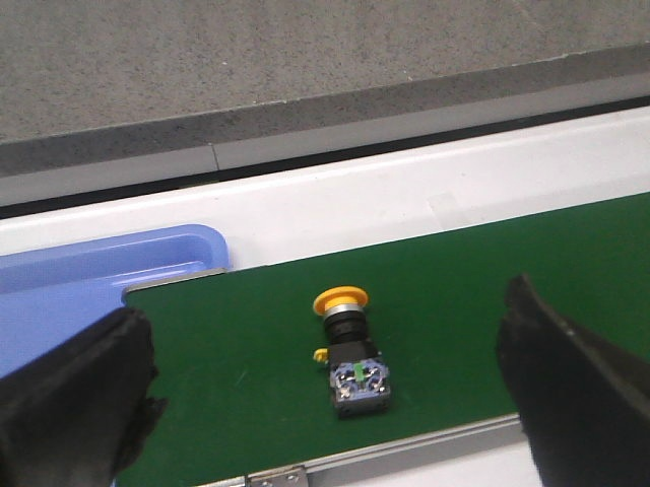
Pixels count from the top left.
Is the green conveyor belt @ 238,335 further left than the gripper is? Yep.
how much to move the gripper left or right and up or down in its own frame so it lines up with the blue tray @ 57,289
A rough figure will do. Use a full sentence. In gripper coordinates, pointing the fingers straight at the blue tray @ 57,289 calls for a shift of 23 centimetres to the left and 14 centimetres down.
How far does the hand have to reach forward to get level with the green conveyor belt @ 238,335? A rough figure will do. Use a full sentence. The fingertips would come level with the green conveyor belt @ 238,335 after a forward move of 20 centimetres.
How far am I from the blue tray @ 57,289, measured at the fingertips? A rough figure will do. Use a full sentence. Measured from the fingertips, the blue tray @ 57,289 is 41 centimetres away.
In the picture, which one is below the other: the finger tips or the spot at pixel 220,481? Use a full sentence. The spot at pixel 220,481 appears below the finger tips in the picture.
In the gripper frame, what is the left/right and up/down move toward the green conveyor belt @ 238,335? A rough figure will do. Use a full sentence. In the gripper's own frame, pointing the fingers straight at the green conveyor belt @ 238,335 calls for a shift of 6 centimetres to the left and 12 centimetres down.
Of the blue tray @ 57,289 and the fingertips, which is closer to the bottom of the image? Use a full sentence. The fingertips are closer to the bottom edge than the blue tray @ 57,289.
